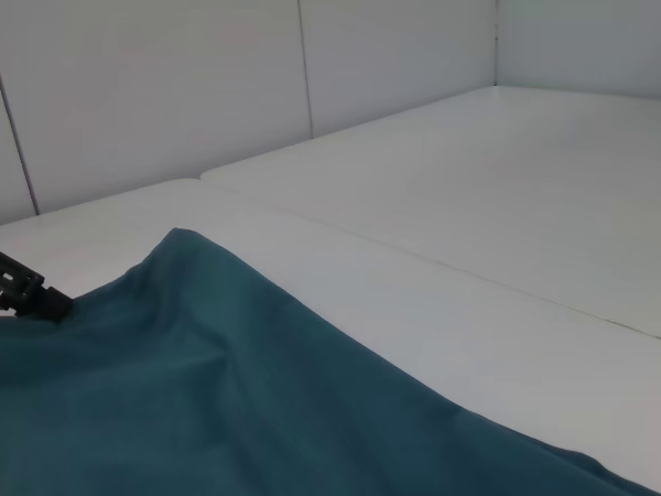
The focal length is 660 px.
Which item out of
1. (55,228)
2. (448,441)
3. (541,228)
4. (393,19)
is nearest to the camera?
(448,441)

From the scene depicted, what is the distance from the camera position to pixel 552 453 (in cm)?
33.3

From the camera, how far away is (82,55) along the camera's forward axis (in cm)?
73.8

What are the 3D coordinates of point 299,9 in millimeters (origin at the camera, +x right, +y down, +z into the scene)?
(-41, -314, 888)

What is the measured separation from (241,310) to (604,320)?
0.793 ft

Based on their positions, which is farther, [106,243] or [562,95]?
[562,95]

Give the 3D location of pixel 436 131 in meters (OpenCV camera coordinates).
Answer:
(0.147, -0.161, 0.926)

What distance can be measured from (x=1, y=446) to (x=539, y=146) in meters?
0.667

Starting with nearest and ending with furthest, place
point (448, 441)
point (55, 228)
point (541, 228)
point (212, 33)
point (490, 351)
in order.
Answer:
point (448, 441) → point (490, 351) → point (541, 228) → point (55, 228) → point (212, 33)

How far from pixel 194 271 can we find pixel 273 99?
471 millimetres

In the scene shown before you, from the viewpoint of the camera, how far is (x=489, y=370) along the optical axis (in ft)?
1.324

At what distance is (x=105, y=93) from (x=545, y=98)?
65.4 centimetres

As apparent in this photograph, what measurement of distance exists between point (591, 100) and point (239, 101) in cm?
52.1

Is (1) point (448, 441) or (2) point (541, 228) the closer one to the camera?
(1) point (448, 441)

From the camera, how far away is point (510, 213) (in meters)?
0.628

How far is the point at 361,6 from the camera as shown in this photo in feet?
3.109

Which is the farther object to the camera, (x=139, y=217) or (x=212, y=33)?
(x=212, y=33)

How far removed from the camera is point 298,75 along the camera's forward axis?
917mm

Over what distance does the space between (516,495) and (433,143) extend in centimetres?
62.6

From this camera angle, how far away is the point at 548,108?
98.8 cm

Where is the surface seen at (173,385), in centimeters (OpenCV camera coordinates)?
(-9.4, 8.3, 40.4)

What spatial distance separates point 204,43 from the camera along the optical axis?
0.821 metres

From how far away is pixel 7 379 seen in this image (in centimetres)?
42.4
